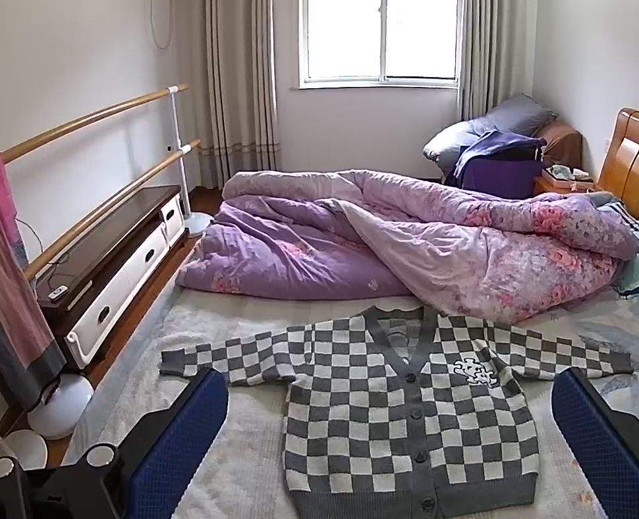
Can you tell how far the grey-and-white checked cardigan located at column 410, row 413 is from the camera? Measure in metres. Leave out the unit. Answer: 0.88
is the crumpled purple quilt located at column 390, row 242 further away than 1 meter from cam
Write 1 for yes and 0 for no. Answer: 1
Is point column 100, row 16 at less than 4 meters from the camera? Write 1 for yes and 0 for no. Answer: 1
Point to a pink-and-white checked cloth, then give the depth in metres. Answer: Not in frame.
Camera-to-point column 337, row 328 range? Measure in metres. Leave out the unit. Answer: 1.20
